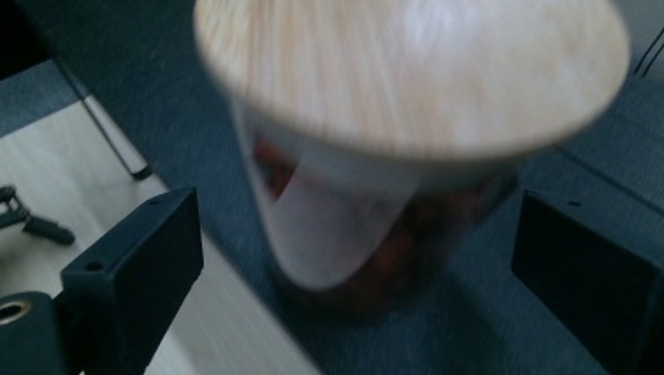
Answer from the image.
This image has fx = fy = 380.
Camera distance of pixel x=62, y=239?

Approximately 34.8 centimeters.

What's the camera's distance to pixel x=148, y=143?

Approximately 15.8 centimeters.

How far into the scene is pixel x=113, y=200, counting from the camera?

39.9 centimeters, roughly.

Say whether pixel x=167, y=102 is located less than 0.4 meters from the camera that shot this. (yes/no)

yes

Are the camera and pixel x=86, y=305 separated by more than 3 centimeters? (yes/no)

yes

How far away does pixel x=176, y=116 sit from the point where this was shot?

Looks like 16.8 centimeters.

